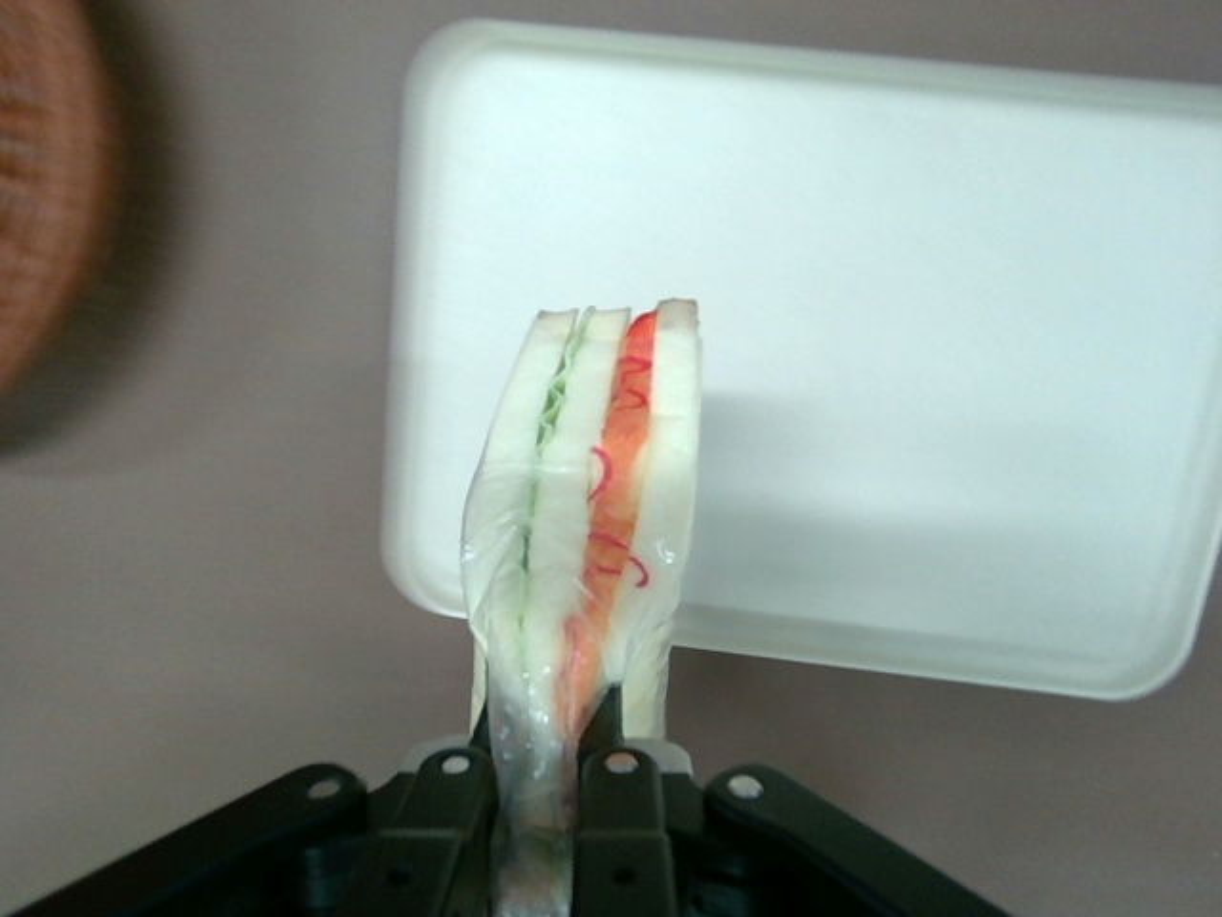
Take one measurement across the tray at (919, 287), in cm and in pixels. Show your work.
Actual span ≈ 27.1 cm
Edges: (781, 657), (837, 56)
Apparent span = √((837 − 781)² + (657 − 56)²) = 604 px
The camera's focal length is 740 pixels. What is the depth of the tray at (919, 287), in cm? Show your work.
Distance from the camera = focal length × actual span / apparent span = 740 × 27.1 / 604 = 33.2 cm
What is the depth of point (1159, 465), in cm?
33.1
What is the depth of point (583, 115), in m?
0.32
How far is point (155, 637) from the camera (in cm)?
38.2
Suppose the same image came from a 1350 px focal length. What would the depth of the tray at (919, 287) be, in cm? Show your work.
Distance from the camera = focal length × actual span / apparent span = 1350 × 27.1 / 604 = 60.6 cm
